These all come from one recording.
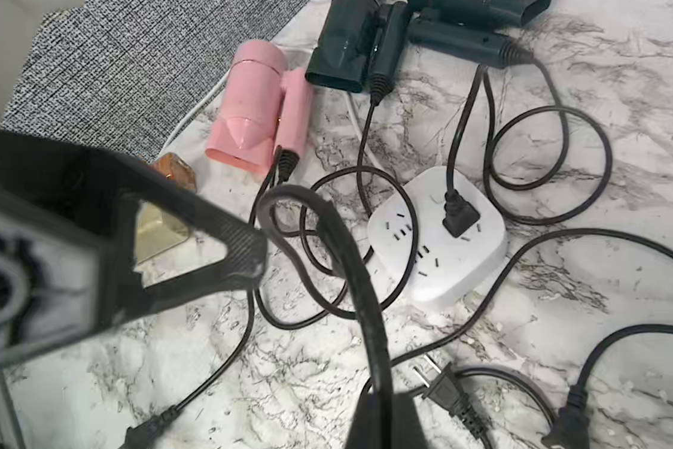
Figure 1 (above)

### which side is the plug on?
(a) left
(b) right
a

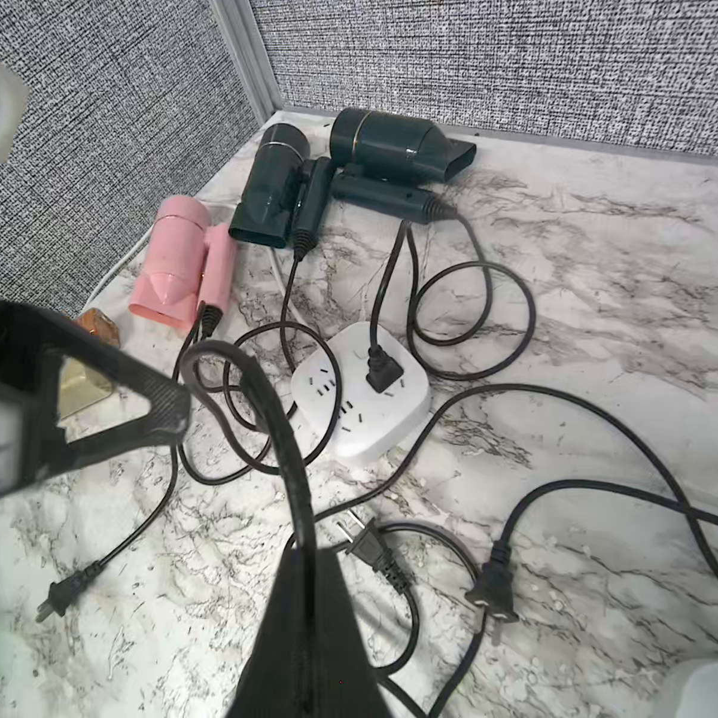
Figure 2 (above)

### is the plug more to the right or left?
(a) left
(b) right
a

